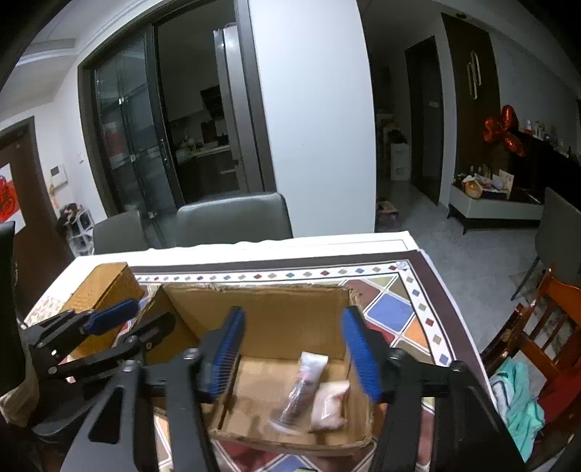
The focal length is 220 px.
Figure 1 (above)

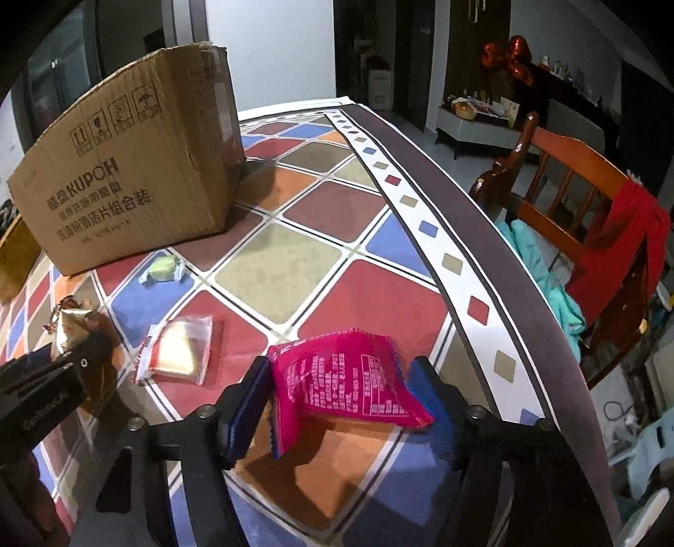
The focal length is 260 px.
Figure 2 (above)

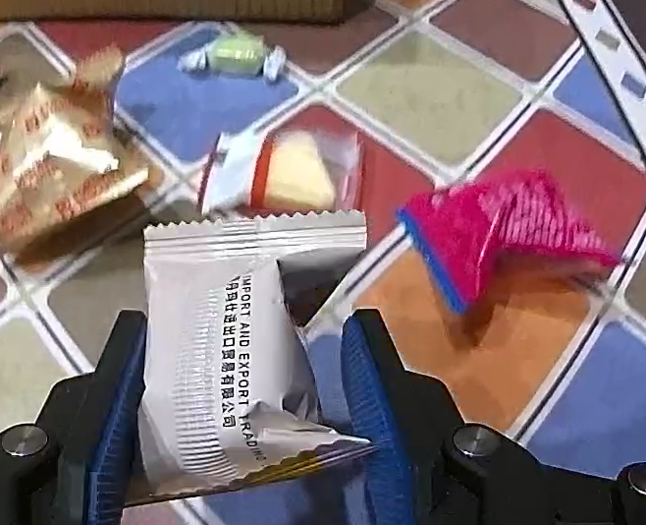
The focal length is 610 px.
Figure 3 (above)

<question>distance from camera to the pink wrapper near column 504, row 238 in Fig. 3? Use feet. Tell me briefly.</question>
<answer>That's 0.6 ft.</answer>
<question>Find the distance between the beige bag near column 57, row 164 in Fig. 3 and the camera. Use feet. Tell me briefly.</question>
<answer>Roughly 0.6 ft from the viewpoint.</answer>
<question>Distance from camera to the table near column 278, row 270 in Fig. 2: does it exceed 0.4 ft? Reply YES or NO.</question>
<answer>YES.</answer>
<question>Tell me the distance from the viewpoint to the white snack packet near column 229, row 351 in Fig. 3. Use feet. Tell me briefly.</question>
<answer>The white snack packet near column 229, row 351 in Fig. 3 sits about 0.3 ft away.</answer>
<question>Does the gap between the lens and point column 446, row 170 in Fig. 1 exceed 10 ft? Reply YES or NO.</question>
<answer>NO.</answer>
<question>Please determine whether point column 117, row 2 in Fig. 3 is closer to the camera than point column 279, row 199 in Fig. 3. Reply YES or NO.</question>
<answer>NO.</answer>
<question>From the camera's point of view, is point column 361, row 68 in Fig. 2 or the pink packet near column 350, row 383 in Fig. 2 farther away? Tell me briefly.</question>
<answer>That would be point column 361, row 68 in Fig. 2.</answer>
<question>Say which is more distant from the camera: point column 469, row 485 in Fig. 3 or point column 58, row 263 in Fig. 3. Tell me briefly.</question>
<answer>Point column 58, row 263 in Fig. 3 is farther.</answer>
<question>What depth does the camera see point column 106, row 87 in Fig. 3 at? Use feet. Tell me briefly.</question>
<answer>The depth is 0.7 ft.</answer>
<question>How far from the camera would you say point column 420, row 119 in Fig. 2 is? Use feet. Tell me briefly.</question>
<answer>Depth: 7.3 ft.</answer>
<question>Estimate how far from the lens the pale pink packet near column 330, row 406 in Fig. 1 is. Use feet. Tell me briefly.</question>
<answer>0.7 ft or so.</answer>
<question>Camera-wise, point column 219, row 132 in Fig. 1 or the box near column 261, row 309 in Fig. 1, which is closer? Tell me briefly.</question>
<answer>The box near column 261, row 309 in Fig. 1 is nearer the lens.</answer>
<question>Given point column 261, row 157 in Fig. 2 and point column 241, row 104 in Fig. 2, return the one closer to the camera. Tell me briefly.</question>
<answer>Point column 261, row 157 in Fig. 2 sits closer.</answer>
